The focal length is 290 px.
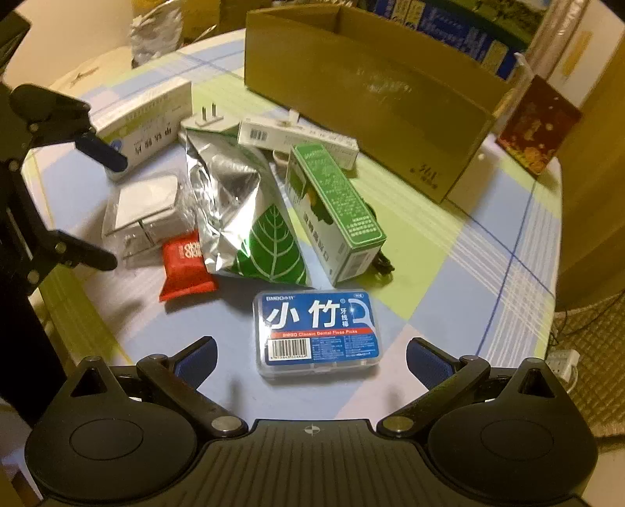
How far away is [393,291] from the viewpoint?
250mm

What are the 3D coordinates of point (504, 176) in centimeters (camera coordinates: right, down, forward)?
(31.5, -15.0, 38.2)

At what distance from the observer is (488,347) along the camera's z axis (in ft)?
0.777

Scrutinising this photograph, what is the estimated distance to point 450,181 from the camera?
0.282m

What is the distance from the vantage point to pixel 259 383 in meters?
0.196

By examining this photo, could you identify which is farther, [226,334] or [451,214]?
[451,214]

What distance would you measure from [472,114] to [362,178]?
0.143 m

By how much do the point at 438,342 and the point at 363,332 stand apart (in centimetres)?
8.8

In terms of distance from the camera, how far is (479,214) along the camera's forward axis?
32.3cm

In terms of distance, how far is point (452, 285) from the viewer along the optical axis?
0.867 feet

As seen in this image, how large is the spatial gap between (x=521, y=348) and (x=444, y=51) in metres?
0.431

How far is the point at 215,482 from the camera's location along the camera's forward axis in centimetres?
3.9

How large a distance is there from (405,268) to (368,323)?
91mm

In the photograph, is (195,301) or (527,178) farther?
(527,178)

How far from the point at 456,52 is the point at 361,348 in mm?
446

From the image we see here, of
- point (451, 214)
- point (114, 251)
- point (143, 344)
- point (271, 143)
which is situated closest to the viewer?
point (143, 344)

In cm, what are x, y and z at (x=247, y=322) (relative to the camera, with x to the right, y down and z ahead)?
(-4.8, 4.1, 21.7)

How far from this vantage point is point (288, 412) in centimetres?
18.8

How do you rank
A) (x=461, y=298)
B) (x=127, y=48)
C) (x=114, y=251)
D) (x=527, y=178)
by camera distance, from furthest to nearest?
(x=127, y=48), (x=527, y=178), (x=461, y=298), (x=114, y=251)

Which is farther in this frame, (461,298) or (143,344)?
(461,298)

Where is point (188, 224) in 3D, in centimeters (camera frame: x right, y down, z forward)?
(-9.8, -3.5, 21.9)

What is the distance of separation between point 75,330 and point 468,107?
39.8 centimetres

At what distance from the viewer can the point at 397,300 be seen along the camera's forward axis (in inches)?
9.72
